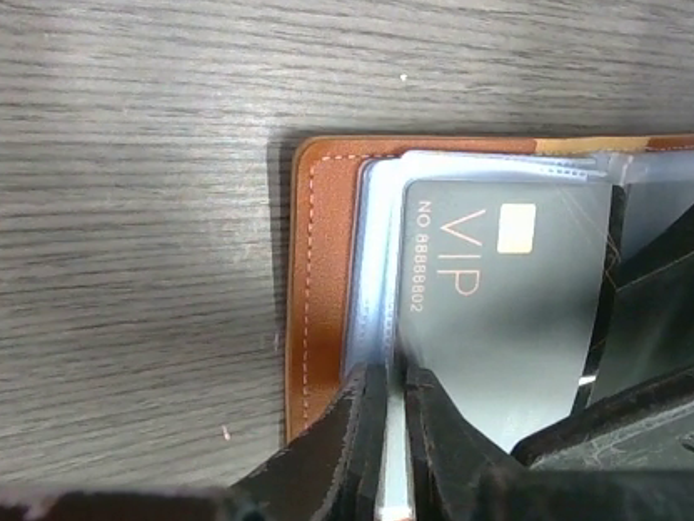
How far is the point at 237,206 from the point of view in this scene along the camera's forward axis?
130 mm

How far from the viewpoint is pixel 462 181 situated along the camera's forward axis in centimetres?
14.2

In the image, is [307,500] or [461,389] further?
[461,389]

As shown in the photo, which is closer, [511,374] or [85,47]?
[85,47]

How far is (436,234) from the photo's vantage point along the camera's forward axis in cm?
14.3

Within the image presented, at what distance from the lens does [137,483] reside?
13.4 centimetres

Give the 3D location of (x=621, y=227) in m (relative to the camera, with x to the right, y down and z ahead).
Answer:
(0.070, -0.008, 0.163)

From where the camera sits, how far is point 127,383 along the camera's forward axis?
0.128 m

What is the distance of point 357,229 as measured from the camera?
0.454 ft

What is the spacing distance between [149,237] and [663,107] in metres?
0.149

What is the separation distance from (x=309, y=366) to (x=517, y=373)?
0.053 m

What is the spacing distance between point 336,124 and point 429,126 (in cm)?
2.4

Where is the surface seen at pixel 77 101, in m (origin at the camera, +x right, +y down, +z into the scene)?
(-0.044, -0.026, 0.112)

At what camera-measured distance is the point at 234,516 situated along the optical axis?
34 millimetres

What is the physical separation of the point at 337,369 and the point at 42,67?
0.080 metres

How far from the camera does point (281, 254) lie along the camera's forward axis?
0.137m

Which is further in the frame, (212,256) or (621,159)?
(621,159)
